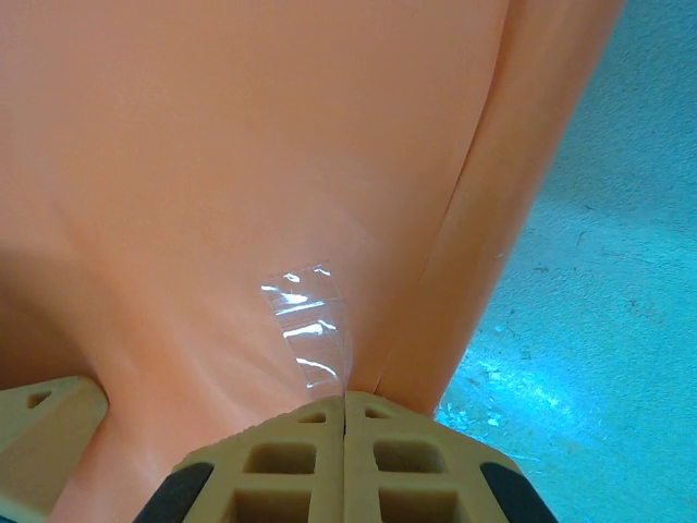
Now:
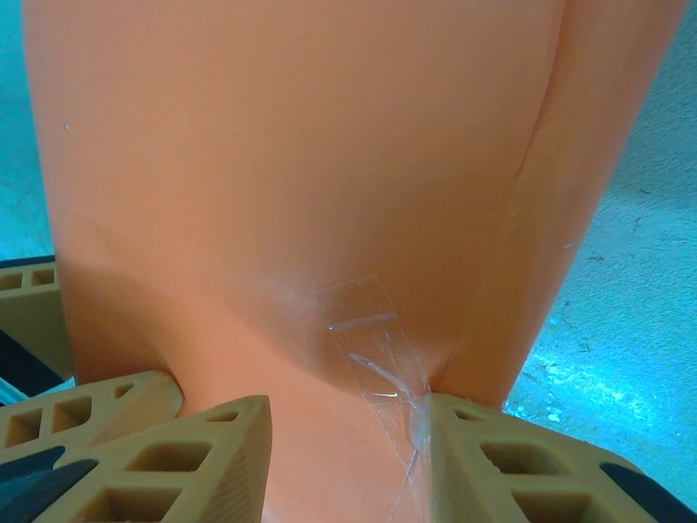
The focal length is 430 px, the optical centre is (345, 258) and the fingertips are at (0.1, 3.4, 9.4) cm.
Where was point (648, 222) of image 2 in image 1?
[590, 237]
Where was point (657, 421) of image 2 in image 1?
[587, 425]
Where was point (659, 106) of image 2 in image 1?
[607, 126]
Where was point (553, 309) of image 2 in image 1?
[497, 317]
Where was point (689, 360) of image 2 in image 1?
[619, 368]
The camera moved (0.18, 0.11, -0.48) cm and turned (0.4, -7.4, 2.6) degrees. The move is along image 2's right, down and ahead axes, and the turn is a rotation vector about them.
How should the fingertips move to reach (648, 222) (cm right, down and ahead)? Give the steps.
Same point in image 1: (590, 237)
Lens distortion: small, but there's too little parallax to triangulate reliably
Depth by eye ≈ 11.9 cm
Right of the camera = (x - centre x) × depth / focal length = (648 - 345) × 11.9 / 430 = 8.4 cm
Down from the camera = (y - centre y) × depth / focal length = (222 - 258) × 11.9 / 430 = -1.0 cm
Offset = (right, down, depth) - fingertips = (8.4, -1.0, 11.9) - (0.1, 3.4, 9.4) = (8.3, -4.4, 2.5) cm
Between the fingers? no
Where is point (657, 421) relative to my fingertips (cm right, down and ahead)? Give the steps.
Same point in image 1: (587, 425)
Lens distortion: small, but there's too little parallax to triangulate reliably
Depth by eye ≈ 13.6 cm
Right of the camera = (x - centre x) × depth / focal length = (657 - 345) × 13.6 / 430 = 9.9 cm
Down from the camera = (y - centre y) × depth / focal length = (421 - 258) × 13.6 / 430 = 5.2 cm
Offset = (right, down, depth) - fingertips = (9.9, 5.2, 13.6) - (0.1, 3.4, 9.4) = (9.8, 1.8, 4.2) cm
Between the fingers? no
